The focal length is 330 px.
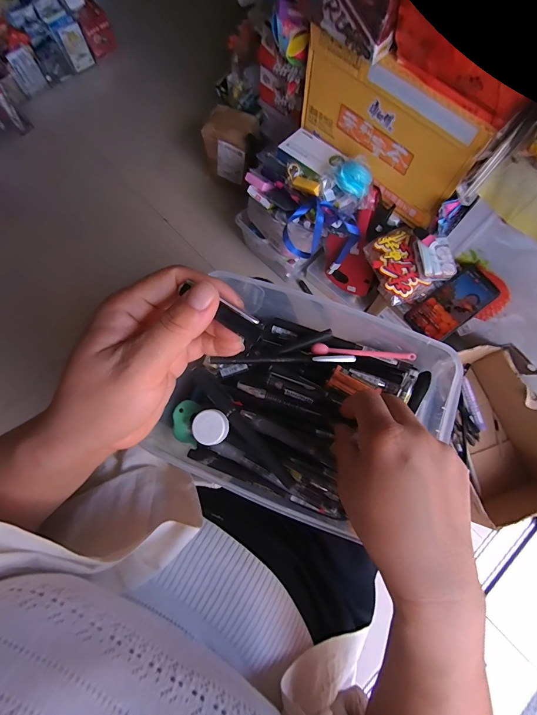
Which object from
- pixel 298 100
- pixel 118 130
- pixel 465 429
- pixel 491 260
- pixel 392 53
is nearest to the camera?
pixel 392 53

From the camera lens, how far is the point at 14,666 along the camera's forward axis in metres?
0.14

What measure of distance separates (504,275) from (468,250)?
74 millimetres

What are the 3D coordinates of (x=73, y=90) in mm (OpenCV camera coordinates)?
(-620, -852, 1052)

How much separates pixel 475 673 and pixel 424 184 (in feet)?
2.08

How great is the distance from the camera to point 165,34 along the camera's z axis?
1166mm

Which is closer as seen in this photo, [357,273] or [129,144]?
[357,273]

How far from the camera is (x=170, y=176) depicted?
37.37 inches

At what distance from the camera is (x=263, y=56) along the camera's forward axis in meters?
0.66

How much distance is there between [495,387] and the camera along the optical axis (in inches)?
29.54

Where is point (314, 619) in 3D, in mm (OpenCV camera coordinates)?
(38, 221, 278)

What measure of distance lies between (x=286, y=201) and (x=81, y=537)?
63.3cm

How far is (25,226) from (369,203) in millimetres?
1140

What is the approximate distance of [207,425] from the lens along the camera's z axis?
279mm

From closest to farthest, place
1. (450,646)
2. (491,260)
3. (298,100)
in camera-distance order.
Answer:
(450,646) → (491,260) → (298,100)

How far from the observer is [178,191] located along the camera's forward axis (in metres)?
0.94

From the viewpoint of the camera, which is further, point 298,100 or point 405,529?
point 298,100

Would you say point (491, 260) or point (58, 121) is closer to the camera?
point (491, 260)

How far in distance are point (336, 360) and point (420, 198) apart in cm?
45.1

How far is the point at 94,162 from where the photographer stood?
1226 millimetres

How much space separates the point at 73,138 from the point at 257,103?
725mm

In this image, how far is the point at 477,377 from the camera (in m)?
0.78

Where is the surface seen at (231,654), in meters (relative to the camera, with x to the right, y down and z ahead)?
(-0.025, 0.202, 0.225)
